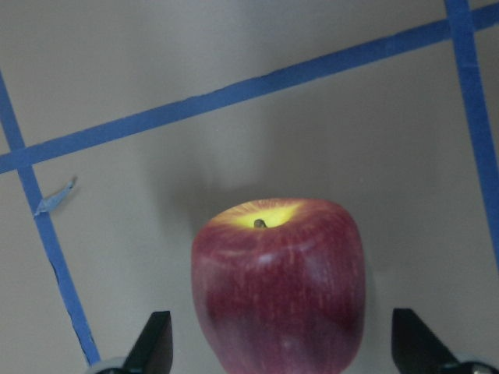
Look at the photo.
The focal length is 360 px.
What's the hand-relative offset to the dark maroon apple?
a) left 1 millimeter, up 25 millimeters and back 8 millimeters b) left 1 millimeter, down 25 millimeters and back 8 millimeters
a
